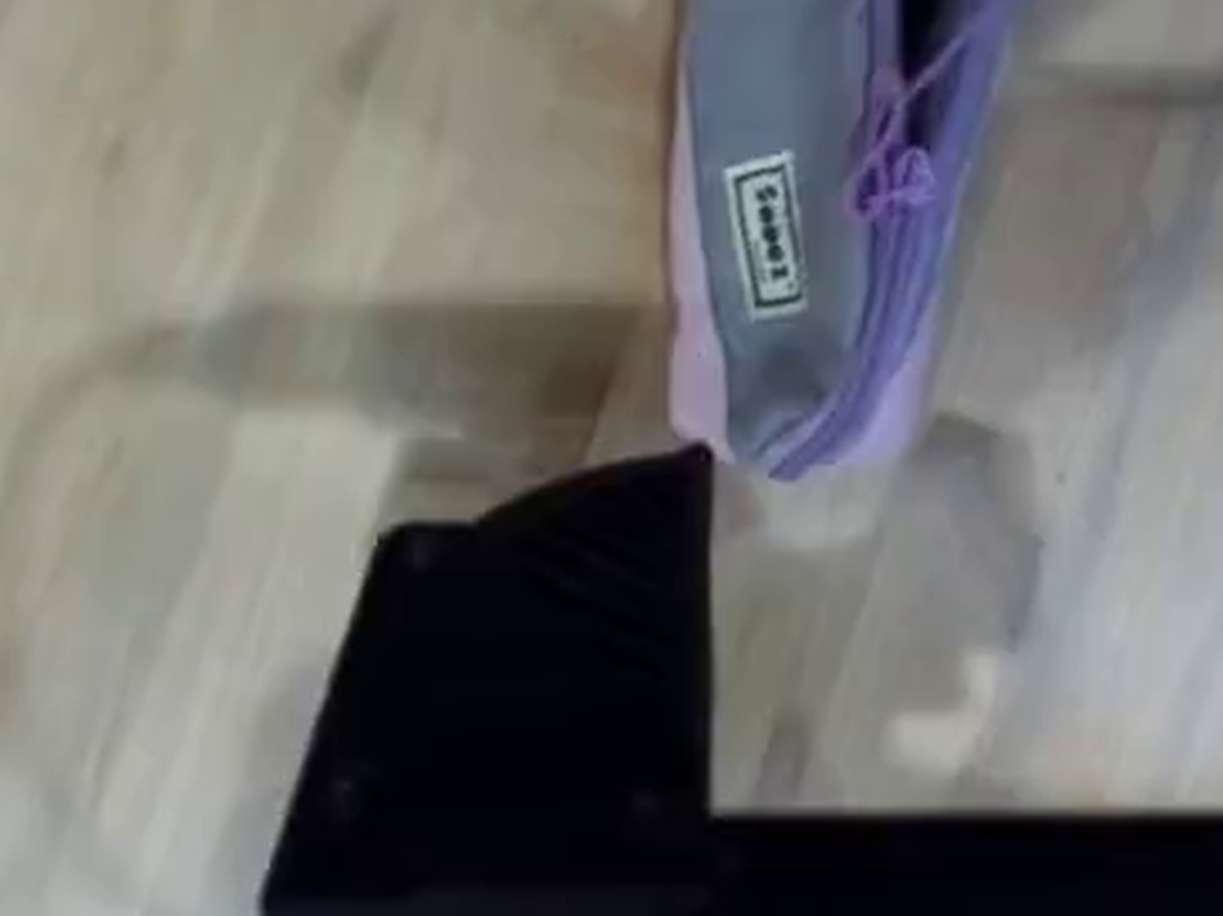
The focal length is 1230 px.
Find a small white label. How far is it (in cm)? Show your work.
Location: (763, 180)
Edges: (757, 160), (783, 313)
Apparent size = √((783 - 757)² + (313 - 160)²) = 155 px
Physical size ≈ 3.8 cm
Distance from the camera = focal length · physical size / apparent size = 1230 · 3.8 / 155 = 30.2 cm
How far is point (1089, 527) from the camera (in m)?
0.377
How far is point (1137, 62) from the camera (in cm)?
38.4
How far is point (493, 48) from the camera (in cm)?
34.9
